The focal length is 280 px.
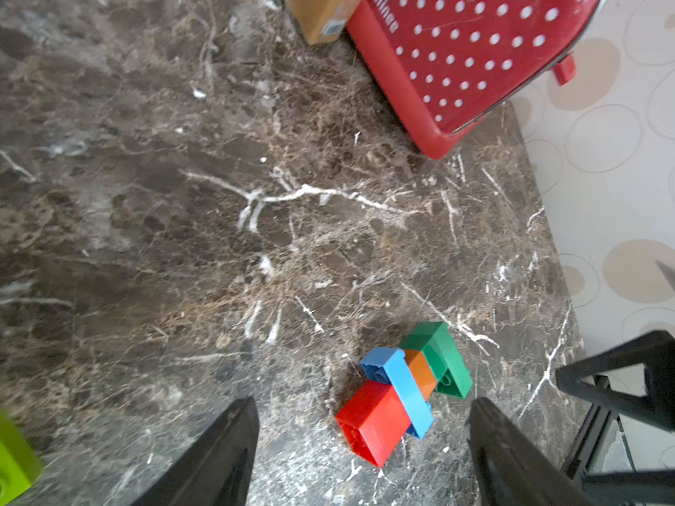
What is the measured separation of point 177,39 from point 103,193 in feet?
0.381

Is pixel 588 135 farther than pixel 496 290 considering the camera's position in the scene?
Yes

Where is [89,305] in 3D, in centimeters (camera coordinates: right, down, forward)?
(-12.8, 2.5, 15.8)

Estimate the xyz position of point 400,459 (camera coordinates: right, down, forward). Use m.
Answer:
(0.055, 0.164, 0.236)

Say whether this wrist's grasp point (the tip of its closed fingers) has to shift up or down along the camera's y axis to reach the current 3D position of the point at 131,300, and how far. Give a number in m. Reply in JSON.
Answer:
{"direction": "up", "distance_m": 0.026}

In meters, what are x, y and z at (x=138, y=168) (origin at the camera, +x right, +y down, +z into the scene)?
(-0.119, -0.048, 0.181)

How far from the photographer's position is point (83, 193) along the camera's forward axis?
6.51 inches

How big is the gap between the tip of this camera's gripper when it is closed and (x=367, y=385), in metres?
0.141

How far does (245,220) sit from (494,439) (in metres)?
0.185

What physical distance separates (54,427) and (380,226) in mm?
240

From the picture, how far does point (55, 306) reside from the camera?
0.496ft

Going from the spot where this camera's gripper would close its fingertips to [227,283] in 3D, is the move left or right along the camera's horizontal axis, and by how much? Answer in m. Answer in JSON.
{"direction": "left", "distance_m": 0.080}

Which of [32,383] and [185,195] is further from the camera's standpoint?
[185,195]

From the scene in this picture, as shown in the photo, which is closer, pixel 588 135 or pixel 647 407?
pixel 647 407

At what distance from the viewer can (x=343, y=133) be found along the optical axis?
272 millimetres

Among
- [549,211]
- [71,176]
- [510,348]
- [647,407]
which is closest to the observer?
[71,176]

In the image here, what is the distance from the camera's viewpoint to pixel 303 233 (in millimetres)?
229

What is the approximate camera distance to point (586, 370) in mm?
206

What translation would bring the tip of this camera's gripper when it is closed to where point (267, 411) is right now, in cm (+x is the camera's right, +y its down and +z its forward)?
(-5.3, 4.7, 9.6)

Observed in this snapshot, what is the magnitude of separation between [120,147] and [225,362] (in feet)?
0.445

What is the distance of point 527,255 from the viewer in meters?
0.426

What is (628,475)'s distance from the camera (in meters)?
0.129

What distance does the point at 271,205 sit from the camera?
22.0cm

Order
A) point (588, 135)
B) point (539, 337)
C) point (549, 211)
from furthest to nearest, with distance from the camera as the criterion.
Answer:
point (549, 211) → point (588, 135) → point (539, 337)

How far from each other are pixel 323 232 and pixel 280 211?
3.8 centimetres

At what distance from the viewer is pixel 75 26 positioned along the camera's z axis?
0.585 ft

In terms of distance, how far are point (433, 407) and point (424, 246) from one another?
150 millimetres
